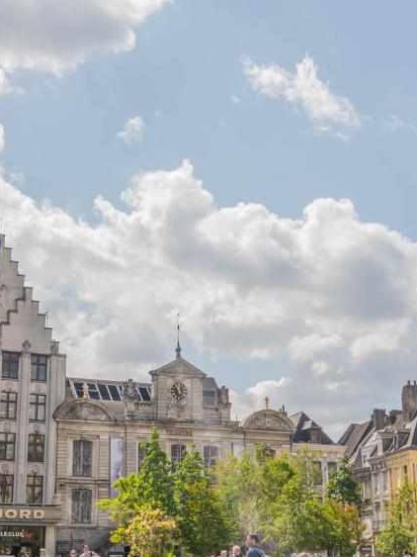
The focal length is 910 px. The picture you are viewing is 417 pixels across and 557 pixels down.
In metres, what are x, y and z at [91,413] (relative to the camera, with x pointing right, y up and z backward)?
(-8.25, -9.48, -63.93)

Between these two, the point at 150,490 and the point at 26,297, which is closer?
the point at 150,490

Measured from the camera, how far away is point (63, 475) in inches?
2440

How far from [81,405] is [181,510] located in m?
23.4

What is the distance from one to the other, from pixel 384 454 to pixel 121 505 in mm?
41576

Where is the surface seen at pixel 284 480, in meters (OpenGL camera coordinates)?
(4.62, -12.33, -55.87)

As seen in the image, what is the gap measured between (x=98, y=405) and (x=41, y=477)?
653 cm

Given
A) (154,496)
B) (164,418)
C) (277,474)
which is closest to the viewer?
(154,496)

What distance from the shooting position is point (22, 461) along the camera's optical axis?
6027 cm

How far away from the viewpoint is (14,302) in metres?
63.3

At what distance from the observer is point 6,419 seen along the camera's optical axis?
60.9 m

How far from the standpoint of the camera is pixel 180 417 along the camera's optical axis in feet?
217

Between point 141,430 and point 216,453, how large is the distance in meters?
6.04

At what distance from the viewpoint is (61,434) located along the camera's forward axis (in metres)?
62.5

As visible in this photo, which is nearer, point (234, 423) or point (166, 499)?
point (166, 499)

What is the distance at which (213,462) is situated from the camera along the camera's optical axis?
6622 cm

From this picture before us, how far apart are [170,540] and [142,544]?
3.66 ft

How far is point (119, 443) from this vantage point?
64.0m

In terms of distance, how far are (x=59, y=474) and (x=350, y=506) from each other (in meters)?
23.9

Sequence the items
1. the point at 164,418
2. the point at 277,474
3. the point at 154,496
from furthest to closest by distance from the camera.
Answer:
1. the point at 164,418
2. the point at 277,474
3. the point at 154,496

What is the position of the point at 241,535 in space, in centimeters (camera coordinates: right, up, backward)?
(215, -1669, -5913)

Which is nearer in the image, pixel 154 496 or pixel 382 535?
pixel 154 496

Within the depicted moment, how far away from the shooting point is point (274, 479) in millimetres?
55689
